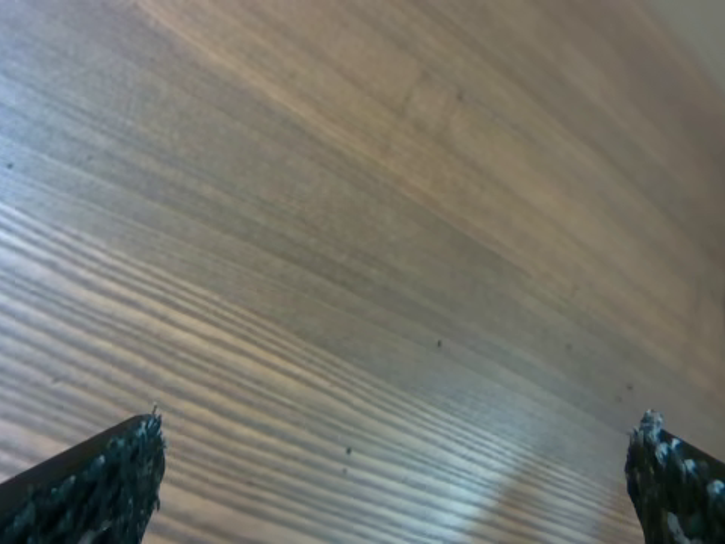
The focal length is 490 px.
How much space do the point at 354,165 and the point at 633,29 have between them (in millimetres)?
407

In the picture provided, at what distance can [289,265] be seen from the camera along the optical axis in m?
0.290

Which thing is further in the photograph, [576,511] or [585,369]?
[585,369]

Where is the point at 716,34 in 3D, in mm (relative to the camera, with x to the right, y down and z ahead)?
(407, -274, 527)

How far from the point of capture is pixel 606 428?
38.8 cm

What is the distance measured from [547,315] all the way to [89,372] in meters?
0.307

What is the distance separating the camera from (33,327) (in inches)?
9.12

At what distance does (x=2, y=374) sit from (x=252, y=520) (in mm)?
135

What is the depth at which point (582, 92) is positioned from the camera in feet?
1.470

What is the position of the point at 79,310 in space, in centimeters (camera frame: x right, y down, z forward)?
(-13.2, 1.8, 24.0)

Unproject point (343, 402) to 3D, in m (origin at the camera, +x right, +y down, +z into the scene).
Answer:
(-0.011, 0.077, 0.290)

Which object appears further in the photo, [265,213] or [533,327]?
[533,327]

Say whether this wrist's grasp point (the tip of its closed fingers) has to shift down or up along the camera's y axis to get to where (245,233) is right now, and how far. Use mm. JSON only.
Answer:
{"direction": "up", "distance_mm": 56}

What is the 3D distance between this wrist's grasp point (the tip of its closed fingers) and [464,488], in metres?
0.255

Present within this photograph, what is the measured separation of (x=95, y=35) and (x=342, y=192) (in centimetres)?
15.3

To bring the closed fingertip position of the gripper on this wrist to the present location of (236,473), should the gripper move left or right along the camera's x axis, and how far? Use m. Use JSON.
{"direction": "left", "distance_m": 0.072}

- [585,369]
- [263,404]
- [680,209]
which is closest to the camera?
[263,404]

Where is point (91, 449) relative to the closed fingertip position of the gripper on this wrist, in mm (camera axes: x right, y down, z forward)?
(-49, -6, -16)

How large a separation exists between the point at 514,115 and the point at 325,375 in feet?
0.869

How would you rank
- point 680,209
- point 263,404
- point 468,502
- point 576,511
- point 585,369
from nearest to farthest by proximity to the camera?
point 263,404
point 468,502
point 576,511
point 585,369
point 680,209

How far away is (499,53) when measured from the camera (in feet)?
1.324

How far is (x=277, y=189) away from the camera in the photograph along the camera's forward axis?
29.5 cm

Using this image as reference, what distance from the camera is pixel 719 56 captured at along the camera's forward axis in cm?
54.8

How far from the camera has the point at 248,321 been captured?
0.899ft

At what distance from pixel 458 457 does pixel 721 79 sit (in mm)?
584

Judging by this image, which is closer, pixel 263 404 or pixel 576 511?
pixel 263 404

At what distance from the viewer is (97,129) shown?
0.257 metres
